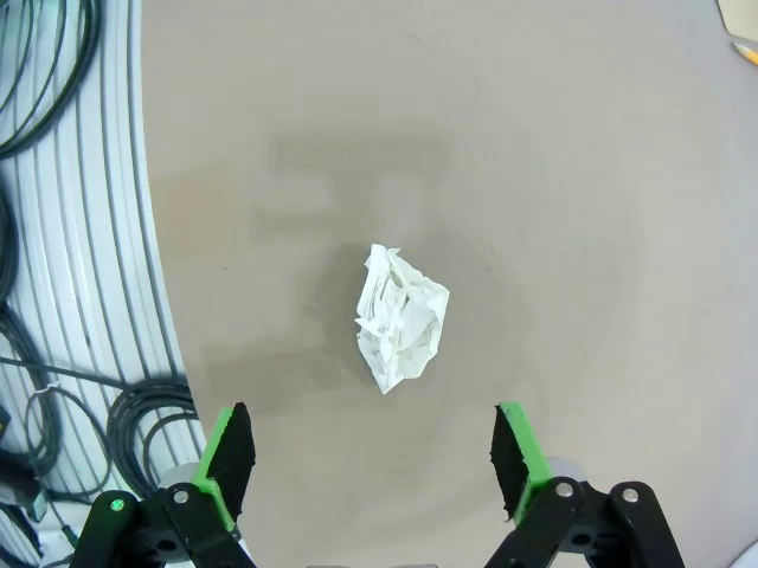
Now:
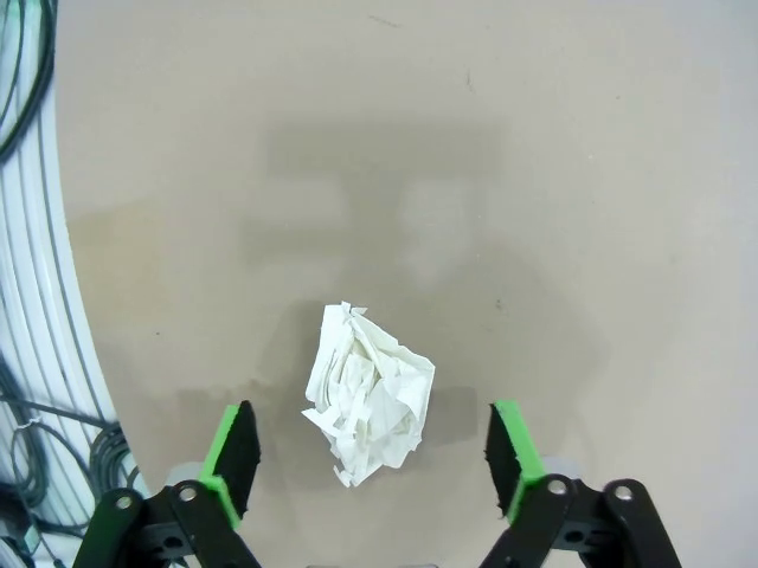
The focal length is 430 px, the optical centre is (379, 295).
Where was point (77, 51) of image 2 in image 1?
[164, 39]
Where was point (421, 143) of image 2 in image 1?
[440, 131]
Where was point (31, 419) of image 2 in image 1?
[49, 384]
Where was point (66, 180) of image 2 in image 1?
[151, 143]
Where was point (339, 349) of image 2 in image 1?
[381, 276]
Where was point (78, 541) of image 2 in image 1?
[85, 510]
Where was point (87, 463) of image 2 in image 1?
[103, 426]
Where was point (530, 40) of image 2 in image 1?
[520, 60]
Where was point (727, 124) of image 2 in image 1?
[673, 124]
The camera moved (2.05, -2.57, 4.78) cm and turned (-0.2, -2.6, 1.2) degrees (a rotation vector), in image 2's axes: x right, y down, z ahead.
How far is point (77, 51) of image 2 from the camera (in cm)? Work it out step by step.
Same point in image 1: (164, 39)
Lens distortion: too large to triangulate
Estimated depth: about 12.0 cm
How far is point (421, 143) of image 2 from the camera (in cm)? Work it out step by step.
Same point in image 1: (440, 131)
Lens distortion: too large to triangulate
Estimated depth: about 13.1 cm
